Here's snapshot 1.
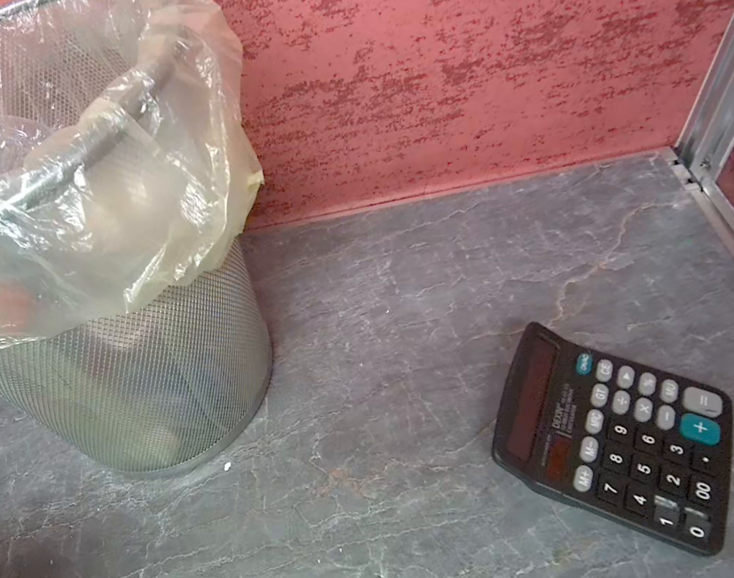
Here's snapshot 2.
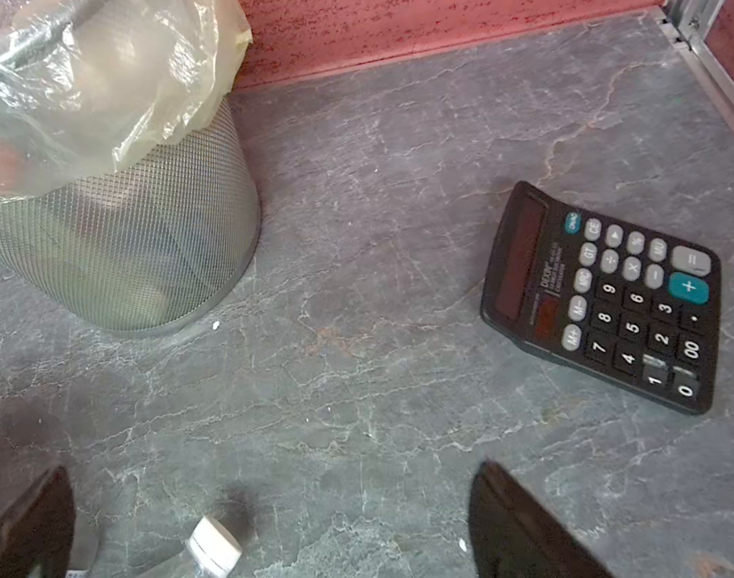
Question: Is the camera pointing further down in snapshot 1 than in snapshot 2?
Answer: no

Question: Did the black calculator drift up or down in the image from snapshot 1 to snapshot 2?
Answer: up

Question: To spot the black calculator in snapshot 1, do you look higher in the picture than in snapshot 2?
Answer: no

